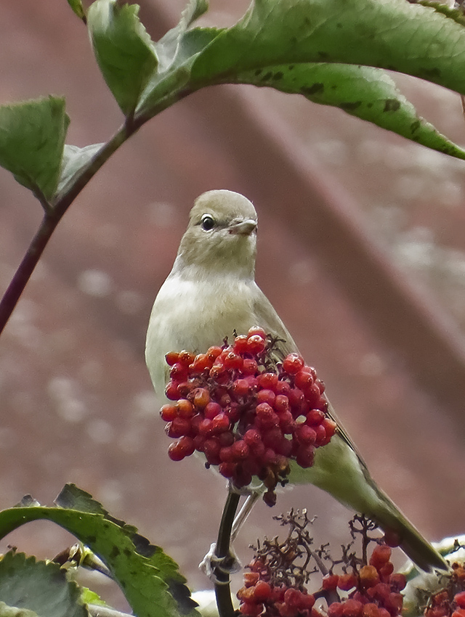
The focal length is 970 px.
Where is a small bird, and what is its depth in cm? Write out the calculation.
Pixel: (241, 306)
Edges: (183, 237), (427, 570)
Apparent size = sqrt((427 - 183)^2 + (570 - 237)^2) = 413 px
True size ≈ 12.8 cm
Depth = focal length * true size / apparent size = 970 * 12.8 / 413 = 30.1 cm
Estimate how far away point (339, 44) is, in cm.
19.5
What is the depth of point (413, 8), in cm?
19.2
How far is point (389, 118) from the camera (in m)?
0.204
